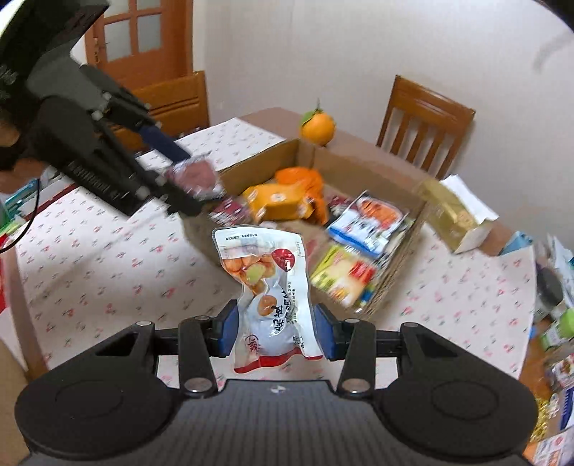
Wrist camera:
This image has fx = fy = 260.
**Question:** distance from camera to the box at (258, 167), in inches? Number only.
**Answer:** 15.9

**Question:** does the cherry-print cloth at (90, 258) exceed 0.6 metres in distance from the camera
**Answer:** No

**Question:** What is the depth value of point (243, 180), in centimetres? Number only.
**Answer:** 39.1

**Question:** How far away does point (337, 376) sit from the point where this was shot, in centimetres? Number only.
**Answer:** 25.0

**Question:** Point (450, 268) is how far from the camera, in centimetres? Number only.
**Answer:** 36.3

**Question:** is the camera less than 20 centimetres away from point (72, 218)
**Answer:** No

